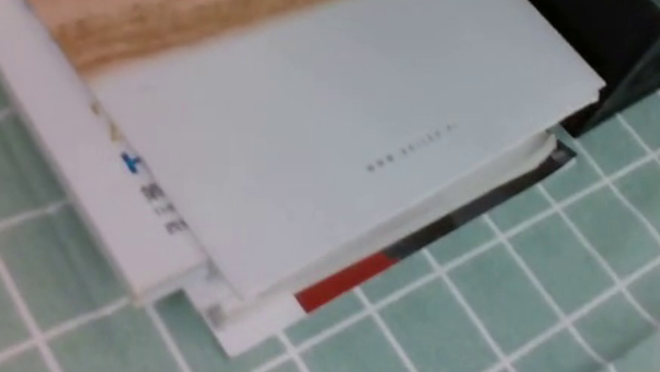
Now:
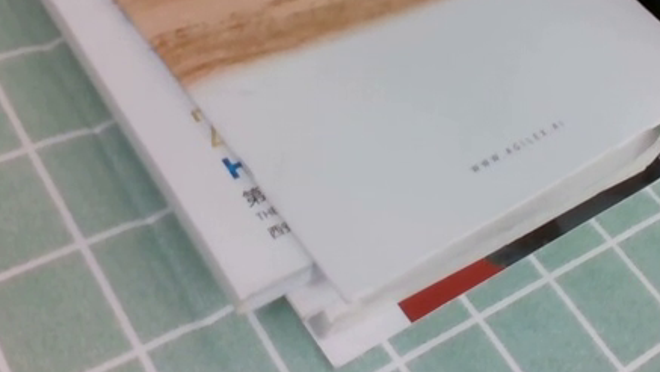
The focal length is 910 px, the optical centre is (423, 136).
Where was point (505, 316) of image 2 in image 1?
[397, 308]
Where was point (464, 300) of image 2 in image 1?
[358, 292]
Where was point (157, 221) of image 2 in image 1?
[57, 211]
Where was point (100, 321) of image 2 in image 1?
out of view
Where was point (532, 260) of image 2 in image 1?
[425, 254]
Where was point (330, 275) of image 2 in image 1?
[224, 272]
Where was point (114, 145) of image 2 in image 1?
[14, 134]
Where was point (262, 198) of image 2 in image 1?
[159, 194]
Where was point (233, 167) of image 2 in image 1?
[131, 162]
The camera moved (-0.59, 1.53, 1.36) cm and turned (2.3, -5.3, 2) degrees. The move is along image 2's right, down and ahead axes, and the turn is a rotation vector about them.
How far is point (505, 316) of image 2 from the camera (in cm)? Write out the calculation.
Match in image 1: (397, 308)
Lens distortion: small
Without the rotation = (397, 308) rotated by (-2.3, 5.3, -2) degrees = (488, 346)
Disparity in y = 346 − 316 = 30 px
Pixels from centre = 346 − 136 = 210 px
Depth = (focal length × move down − pixels from centre × move ahead) ÷ disparity = (910 × 1.53 − 210 × 1.36) ÷ 30 = (1392.3 − 285.6) ÷ 30 = 1106.7 ÷ 30 = 36.9 cm
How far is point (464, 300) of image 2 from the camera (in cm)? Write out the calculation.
Match in image 1: (358, 292)
Lens distortion: small
Without the rotation = (358, 292) rotated by (-2.3, 5.3, -2) degrees = (448, 330)
Disparity in y = 330 − 300 = 30 px
Pixels from centre = 330 − 136 = 194 px
Depth = (focal length × move down − pixels from centre × move ahead) ÷ disparity = (910 × 1.53 − 194 × 1.36) ÷ 30 = (1392.3 − 263.84) ÷ 30 = 1128.46 ÷ 30 = 37.6 cm
